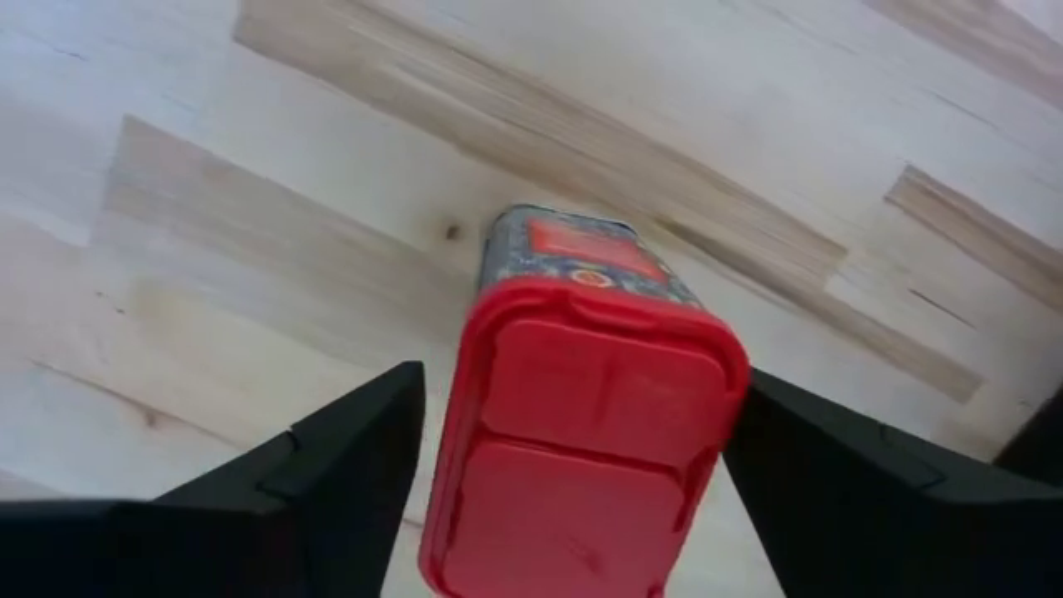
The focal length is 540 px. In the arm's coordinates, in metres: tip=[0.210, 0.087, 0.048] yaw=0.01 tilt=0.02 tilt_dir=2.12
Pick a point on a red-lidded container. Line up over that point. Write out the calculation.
Red-lidded container: at (603, 372)
Going straight down, the gripper lands at: (580, 389)
Error right in the image ~ 0.002 m
Error up in the image ~ 0.014 m
Image right, in the arm's axes = (cos(yaw), sin(yaw)) = (cos(0.01), sin(0.01)) = (1.000, 0.010)
Image up, in the arm's axes = (-sin(yaw), cos(yaw)) = (-0.010, 1.000)
Move = error right * image right + error up * image up = 0.002 * (1.000, 0.010) + 0.014 * (-0.010, 1.000) = (0.002, 0.014) m
New position = tip + move = (0.210, 0.087) + (0.002, 0.014) = (0.212, 0.101) m
Distance to move = sqrt(0.002**2 + 0.014**2) = 0.014 m
Lined up already (within 0.02 m)? 0.014 < 0.02, so yes
